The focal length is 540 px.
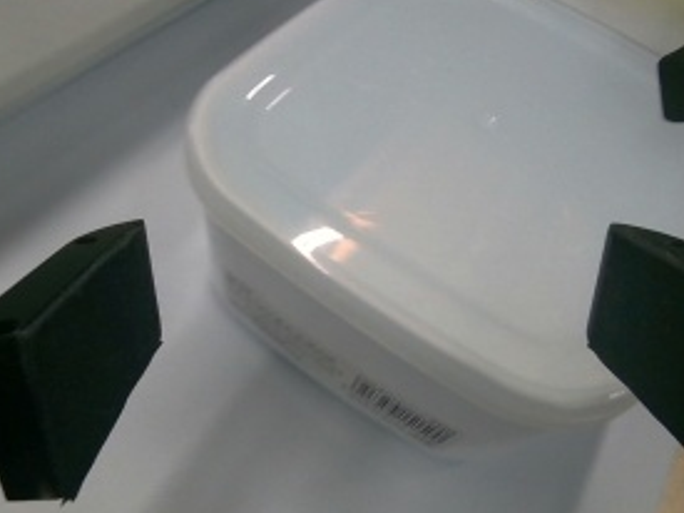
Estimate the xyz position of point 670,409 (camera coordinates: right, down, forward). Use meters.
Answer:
(0.046, 0.022, 0.076)

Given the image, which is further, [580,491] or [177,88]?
[177,88]

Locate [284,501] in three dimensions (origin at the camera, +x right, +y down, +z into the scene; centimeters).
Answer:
(-1.5, 6.3, 13.7)

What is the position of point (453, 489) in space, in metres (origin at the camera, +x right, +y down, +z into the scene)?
(0.030, 0.063, 0.146)

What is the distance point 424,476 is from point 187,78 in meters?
0.168

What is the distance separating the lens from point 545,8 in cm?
16.1

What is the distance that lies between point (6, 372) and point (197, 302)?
9.4cm

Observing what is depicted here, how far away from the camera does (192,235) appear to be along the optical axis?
17.5 cm

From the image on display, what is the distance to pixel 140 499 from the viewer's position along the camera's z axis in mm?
132

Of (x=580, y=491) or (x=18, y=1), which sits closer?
(x=580, y=491)

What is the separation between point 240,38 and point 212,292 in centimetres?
12.3

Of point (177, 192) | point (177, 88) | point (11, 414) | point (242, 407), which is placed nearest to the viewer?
point (11, 414)

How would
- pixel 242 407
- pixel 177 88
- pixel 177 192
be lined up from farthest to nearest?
pixel 177 88, pixel 177 192, pixel 242 407

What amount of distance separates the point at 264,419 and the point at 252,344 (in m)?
0.022

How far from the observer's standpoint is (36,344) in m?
0.070

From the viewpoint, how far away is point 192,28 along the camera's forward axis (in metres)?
0.229

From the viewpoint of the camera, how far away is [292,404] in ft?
0.496

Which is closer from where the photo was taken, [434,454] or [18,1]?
[434,454]

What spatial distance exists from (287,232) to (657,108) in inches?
4.50

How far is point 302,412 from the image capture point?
0.494ft

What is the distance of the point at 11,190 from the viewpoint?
17.3 cm

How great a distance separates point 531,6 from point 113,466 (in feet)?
0.567

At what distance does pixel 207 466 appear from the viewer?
0.455ft
